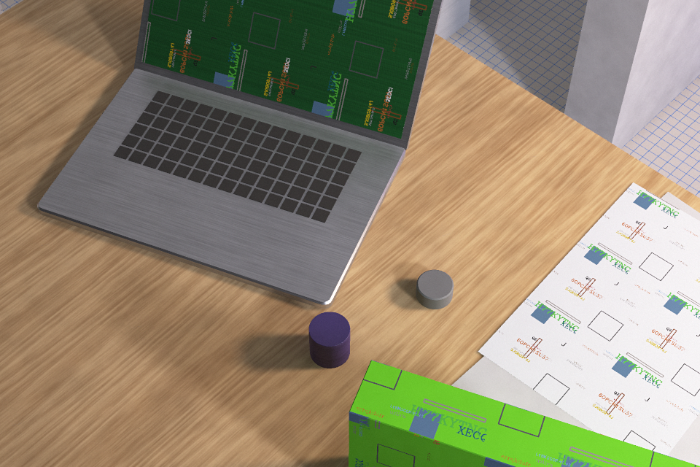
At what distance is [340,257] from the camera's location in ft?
4.23

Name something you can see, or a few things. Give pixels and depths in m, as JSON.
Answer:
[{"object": "cylinder", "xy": [329, 339], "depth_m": 1.192}]

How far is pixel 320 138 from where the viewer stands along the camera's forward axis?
139.6 centimetres

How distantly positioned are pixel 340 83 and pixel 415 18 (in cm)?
11.8

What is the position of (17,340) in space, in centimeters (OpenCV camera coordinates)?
(-34.4, 11.0, 124.0)

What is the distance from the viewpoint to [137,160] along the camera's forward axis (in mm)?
1374

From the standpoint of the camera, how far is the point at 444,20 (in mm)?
2382

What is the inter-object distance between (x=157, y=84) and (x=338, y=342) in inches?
17.58

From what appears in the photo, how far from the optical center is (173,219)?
4.339 ft

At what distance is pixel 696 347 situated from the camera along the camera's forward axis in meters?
1.23

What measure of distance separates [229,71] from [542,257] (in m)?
0.43

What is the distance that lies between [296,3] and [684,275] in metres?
0.53

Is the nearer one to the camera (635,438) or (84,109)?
(635,438)

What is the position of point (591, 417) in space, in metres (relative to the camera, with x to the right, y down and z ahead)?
(0.239, 0.182, 1.185)

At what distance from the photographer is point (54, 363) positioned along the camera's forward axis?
122.4cm

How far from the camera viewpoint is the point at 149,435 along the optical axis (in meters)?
1.17

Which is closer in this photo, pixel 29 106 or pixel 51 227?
pixel 51 227
